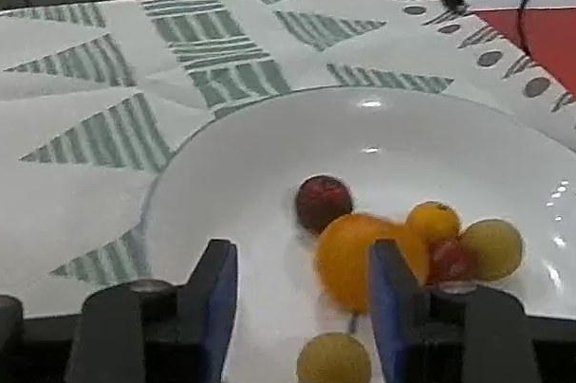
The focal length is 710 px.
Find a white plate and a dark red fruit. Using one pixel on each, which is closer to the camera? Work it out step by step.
White plate: at (399, 146), depth ~ 34.2 cm
Dark red fruit: at (314, 198), depth ~ 30.4 cm
Depths: 30.4 < 34.2
Closer: dark red fruit
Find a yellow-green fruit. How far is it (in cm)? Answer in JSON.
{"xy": [493, 241], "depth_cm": 28.4}
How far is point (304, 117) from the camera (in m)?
0.34
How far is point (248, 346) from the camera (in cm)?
24.1
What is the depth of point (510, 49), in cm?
46.3
